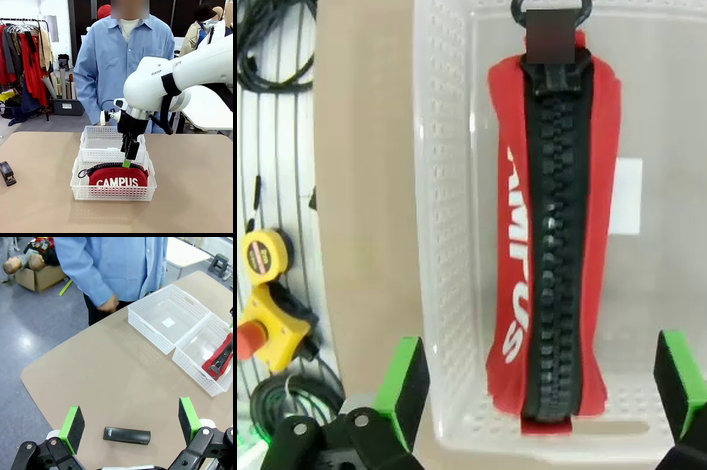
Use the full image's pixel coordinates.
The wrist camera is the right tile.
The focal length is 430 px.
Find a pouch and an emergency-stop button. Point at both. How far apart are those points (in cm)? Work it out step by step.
Pouch: at (553, 251), depth ≈ 18.4 cm
Emergency-stop button: at (264, 321), depth ≈ 41.0 cm
Difference across the image ≈ 32.8 cm
Depth difference = 41.0 - 18.4 = 22.6 cm
Distance = √(difference across the image² + depth difference²) = √(32.8² + 22.6²) = 39.8 cm
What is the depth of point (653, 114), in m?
0.268
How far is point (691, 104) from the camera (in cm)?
26.5
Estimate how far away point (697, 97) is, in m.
0.264
